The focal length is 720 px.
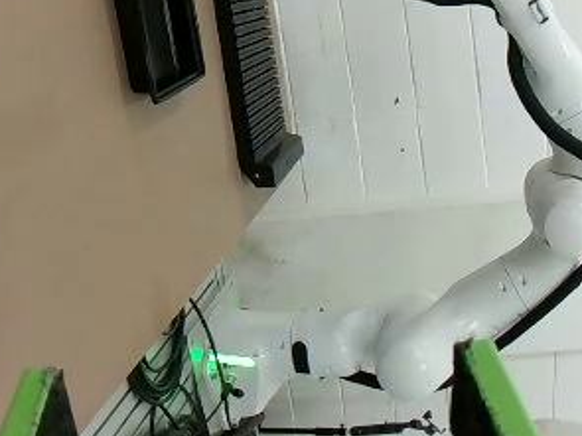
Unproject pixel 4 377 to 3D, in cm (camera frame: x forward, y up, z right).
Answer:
(47.0, -11.6, -20.0)

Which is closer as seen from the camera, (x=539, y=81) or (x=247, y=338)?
(x=539, y=81)

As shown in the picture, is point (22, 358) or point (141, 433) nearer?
point (22, 358)

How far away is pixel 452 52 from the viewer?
2021 mm

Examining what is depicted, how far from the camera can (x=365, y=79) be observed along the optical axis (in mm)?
2104

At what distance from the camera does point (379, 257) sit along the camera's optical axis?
7.260 ft

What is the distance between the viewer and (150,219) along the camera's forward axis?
27.99 inches

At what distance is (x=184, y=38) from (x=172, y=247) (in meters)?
0.229

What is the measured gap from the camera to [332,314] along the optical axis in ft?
3.819

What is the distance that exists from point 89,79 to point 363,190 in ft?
5.434

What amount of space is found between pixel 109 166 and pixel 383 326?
0.631 m

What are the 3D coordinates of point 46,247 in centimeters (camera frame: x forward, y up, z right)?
(53.0, -2.5, -18.8)

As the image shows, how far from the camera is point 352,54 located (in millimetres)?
2091

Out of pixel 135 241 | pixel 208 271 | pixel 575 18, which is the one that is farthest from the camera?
pixel 575 18

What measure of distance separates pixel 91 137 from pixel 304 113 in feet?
5.297

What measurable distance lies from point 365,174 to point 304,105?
0.284 m

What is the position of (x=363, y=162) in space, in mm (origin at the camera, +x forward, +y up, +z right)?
(2180, 168, 224)

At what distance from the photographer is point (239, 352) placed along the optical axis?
44.96 inches

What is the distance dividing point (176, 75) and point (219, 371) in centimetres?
54.9

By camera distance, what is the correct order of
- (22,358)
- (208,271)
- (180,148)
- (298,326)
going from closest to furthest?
1. (22,358)
2. (180,148)
3. (208,271)
4. (298,326)

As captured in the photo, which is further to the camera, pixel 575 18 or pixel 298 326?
pixel 575 18

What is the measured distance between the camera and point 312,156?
87.29 inches

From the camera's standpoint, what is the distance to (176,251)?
762mm
